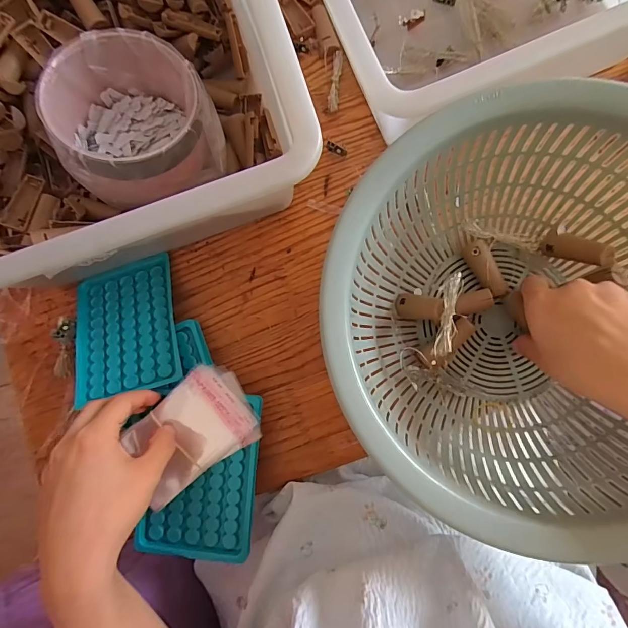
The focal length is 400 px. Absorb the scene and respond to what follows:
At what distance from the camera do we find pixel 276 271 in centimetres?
38.1

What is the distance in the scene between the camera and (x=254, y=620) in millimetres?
320

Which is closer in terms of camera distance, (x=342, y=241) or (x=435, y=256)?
(x=342, y=241)

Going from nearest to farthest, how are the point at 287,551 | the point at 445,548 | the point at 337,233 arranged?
the point at 337,233 → the point at 445,548 → the point at 287,551

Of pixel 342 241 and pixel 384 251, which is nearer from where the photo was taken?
pixel 342 241

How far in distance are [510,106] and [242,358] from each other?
0.284 m

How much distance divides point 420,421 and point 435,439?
0.018 meters

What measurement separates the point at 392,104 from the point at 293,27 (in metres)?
0.193

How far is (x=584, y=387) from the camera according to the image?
25.3cm

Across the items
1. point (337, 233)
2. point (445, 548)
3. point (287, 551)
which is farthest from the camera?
point (287, 551)

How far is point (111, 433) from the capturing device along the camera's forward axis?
0.272 meters

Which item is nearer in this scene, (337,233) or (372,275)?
(337,233)

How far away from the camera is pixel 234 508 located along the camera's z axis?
0.327 meters

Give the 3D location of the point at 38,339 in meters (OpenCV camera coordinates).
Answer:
(-0.271, 0.025, 0.391)

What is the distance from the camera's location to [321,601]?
10.74 inches

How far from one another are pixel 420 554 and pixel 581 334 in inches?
7.33

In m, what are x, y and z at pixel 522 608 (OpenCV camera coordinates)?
(0.149, 0.210, 0.284)

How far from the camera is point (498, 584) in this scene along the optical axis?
0.946 ft

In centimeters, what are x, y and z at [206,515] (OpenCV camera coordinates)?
(-8.9, 16.7, 32.9)

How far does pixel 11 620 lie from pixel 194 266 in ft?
1.108

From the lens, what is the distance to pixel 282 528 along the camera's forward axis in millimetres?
337

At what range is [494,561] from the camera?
299mm

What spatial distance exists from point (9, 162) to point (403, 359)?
1.259ft
